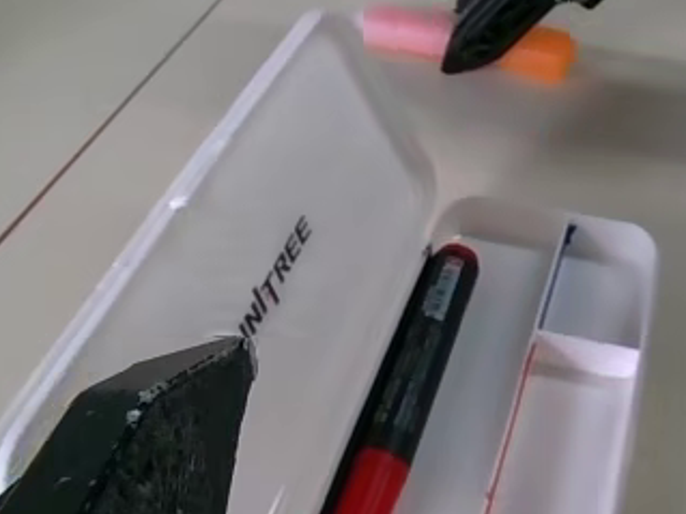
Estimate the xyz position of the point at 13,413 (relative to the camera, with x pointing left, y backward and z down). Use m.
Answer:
(0.068, -0.186, 0.033)

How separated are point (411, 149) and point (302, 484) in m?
0.14

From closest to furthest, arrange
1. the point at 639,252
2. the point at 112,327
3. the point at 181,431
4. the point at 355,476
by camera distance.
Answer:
the point at 181,431
the point at 112,327
the point at 355,476
the point at 639,252

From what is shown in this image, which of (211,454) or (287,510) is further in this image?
(287,510)

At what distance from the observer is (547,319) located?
30.7 cm

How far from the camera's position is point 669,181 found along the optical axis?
355mm

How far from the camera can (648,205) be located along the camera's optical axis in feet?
1.14

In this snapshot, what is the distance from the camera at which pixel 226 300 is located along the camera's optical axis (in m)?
0.24

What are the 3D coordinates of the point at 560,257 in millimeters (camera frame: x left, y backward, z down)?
(-82, -315, 0)

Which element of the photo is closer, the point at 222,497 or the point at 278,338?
the point at 222,497

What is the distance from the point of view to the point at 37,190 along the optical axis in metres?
0.38

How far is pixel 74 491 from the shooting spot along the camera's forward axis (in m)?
0.07

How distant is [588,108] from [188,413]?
347mm

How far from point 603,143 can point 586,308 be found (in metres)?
0.10

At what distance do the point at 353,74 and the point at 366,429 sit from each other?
12.5 cm

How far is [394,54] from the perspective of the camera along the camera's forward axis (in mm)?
430

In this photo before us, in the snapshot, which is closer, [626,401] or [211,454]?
[211,454]

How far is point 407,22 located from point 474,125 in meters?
0.07

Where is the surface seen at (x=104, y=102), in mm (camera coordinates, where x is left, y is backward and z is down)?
(110, -421, -72)

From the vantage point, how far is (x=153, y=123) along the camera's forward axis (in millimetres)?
407

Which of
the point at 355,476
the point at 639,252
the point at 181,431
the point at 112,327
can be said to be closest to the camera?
the point at 181,431

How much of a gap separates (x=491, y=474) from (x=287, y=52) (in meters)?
0.15

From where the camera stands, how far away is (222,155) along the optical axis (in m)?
0.24
